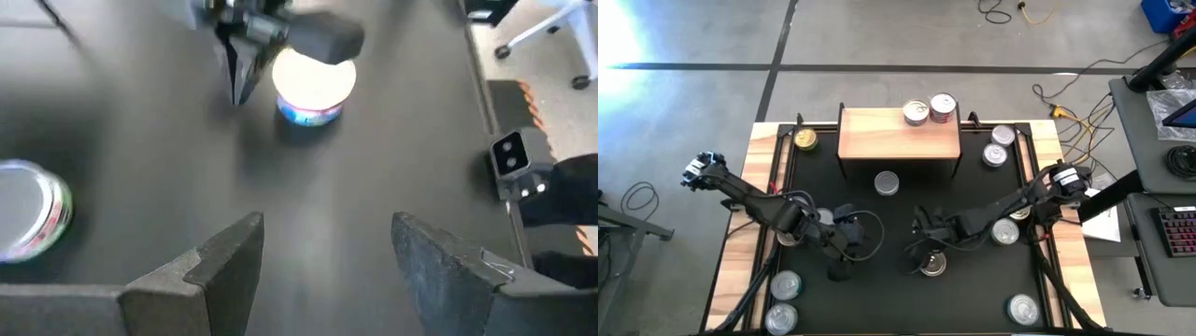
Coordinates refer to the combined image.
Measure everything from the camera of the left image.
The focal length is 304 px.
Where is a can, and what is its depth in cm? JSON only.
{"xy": [27, 210], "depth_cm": 26.0}
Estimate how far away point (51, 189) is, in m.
0.27
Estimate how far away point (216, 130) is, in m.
0.33
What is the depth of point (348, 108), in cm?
35.6
